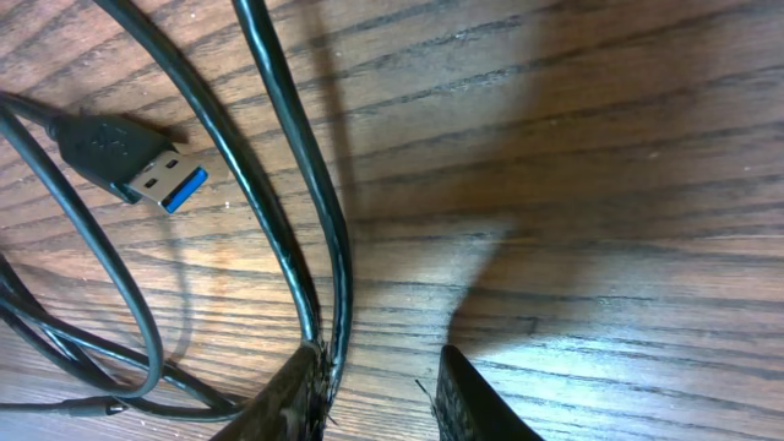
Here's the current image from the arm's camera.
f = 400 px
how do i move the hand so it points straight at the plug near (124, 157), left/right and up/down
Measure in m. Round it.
Lining up the fingers on the plug near (124, 157) means moving them 0.06m to the left and 0.05m up.
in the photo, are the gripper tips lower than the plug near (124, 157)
Yes.
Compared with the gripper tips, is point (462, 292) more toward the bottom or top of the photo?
Point (462, 292) is closer to the top edge than the gripper tips.
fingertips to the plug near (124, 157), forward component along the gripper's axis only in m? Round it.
In the pointing direction, the distance still to close between the jaws and the plug near (124, 157) is 0.02m.
